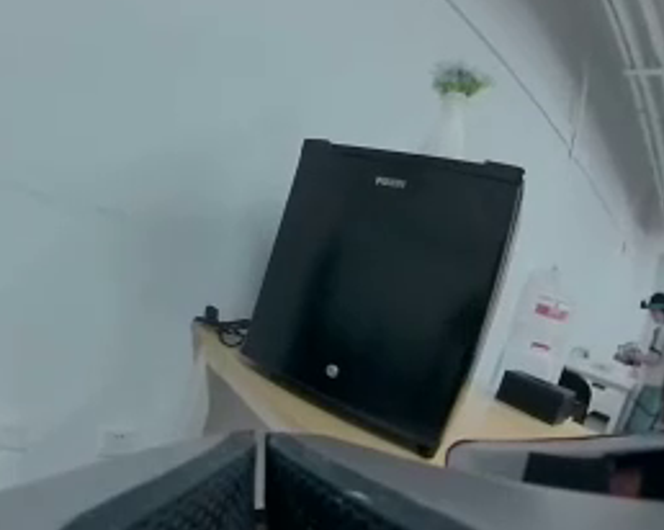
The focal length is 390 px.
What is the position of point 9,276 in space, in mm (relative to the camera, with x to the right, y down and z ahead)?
(-694, 36, 666)

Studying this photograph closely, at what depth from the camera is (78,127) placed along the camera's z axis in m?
0.701

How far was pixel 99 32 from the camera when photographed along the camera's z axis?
67.6 centimetres

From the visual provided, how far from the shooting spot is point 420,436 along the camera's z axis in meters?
0.622

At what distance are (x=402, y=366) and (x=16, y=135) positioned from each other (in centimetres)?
88.7

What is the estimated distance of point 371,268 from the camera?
2.245ft

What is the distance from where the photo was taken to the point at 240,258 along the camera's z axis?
1.038 metres

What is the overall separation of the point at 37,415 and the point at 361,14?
151.0 cm

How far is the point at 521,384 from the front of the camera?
3.827 ft

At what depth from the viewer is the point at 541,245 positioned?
93.60 inches

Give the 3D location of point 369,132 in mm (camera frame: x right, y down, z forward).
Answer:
(131, -437, 1254)

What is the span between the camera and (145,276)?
0.875m

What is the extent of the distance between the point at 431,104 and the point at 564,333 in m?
1.640

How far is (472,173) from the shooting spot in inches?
24.65

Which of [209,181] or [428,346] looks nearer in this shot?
[428,346]

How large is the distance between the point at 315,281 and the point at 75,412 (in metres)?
0.705

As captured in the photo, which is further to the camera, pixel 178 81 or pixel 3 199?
pixel 178 81

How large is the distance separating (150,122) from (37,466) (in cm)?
94.1

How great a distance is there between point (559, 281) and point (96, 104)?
8.138ft

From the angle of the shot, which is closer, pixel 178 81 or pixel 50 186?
pixel 50 186

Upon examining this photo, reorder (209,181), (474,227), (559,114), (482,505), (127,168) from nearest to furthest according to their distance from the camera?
1. (482,505)
2. (474,227)
3. (127,168)
4. (209,181)
5. (559,114)

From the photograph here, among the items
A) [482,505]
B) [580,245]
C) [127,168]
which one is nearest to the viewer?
[482,505]

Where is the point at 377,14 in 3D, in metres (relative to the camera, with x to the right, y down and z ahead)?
(0.179, -0.844, 1.181)
